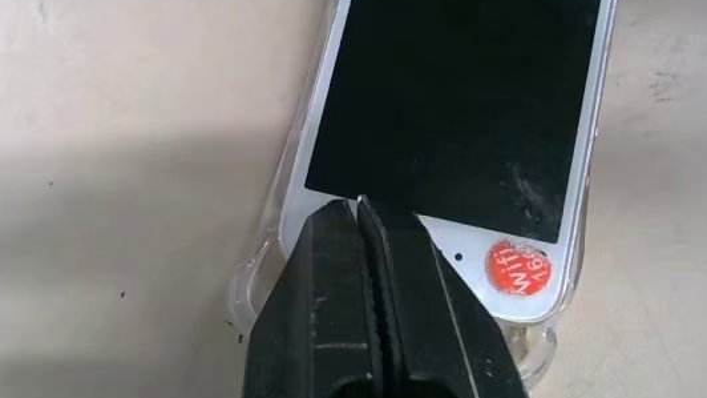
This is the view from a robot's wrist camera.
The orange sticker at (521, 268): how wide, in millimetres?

11mm

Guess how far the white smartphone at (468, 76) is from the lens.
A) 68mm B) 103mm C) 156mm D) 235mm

B) 103mm

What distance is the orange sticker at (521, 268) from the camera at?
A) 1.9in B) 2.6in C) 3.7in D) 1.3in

C) 3.7in

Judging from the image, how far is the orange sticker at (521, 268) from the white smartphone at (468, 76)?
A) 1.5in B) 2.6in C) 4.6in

A) 1.5in

